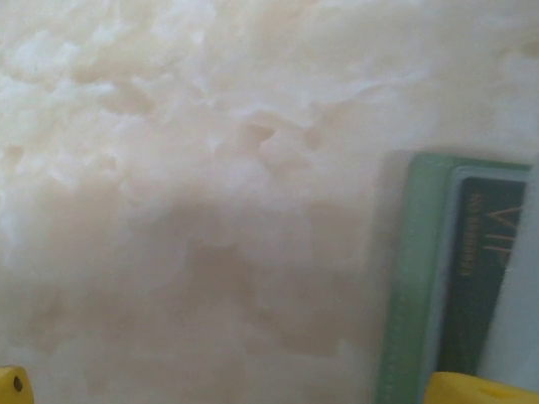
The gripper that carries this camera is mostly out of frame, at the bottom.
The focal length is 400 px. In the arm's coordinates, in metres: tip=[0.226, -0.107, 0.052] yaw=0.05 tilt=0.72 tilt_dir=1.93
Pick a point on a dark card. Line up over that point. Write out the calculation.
Dark card: pixel (483, 262)
Where the gripper would land: (261, 373)
Gap right in the picture ≈ 0.068 m
Gap up in the picture ≈ 0.034 m
Picture right, in the arm's axes = (cos(yaw), sin(yaw)) = (cos(0.05), sin(0.05)) = (0.999, 0.050)
Picture up, in the arm's axes = (-sin(yaw), cos(yaw)) = (-0.050, 0.999)
Move = gap right × picture right + gap up × picture up = 0.068 × (0.999, 0.050) + 0.034 × (-0.050, 0.999) = (0.066, 0.037) m
New position = tip + move = (0.226, -0.107) + (0.066, 0.037) = (0.292, -0.070) m
Length of the move = √(0.066² + 0.037²) = 0.076 m
Already lined up (within 0.02 m)? 0.076 ≥ 0.02, so no
